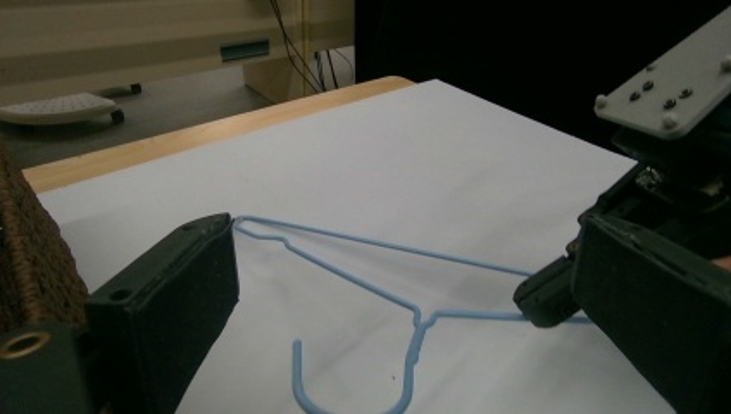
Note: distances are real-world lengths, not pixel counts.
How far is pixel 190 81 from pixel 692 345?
2.347 meters

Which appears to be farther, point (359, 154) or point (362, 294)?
point (359, 154)

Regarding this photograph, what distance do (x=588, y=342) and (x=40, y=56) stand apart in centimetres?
144.7

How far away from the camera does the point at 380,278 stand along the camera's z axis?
1.041 feet

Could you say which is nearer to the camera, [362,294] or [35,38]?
[362,294]

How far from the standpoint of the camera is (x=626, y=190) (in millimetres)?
223

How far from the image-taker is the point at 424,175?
0.447 metres

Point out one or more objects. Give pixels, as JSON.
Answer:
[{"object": "hanger", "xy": [362, 280]}]

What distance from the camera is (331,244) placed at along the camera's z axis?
13.58 inches

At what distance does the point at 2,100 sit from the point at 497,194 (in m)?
1.364

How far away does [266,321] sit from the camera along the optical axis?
0.908 ft

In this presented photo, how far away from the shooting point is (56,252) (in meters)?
0.227

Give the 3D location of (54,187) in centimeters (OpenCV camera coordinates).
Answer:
(-33.4, -2.1, 39.7)

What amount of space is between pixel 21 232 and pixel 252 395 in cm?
15.2

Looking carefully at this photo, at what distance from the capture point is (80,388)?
49mm

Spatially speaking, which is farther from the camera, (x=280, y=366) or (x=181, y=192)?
(x=181, y=192)

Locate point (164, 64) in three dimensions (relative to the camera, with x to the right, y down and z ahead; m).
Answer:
(-0.713, -0.504, 1.315)

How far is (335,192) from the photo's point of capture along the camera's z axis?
16.05 inches
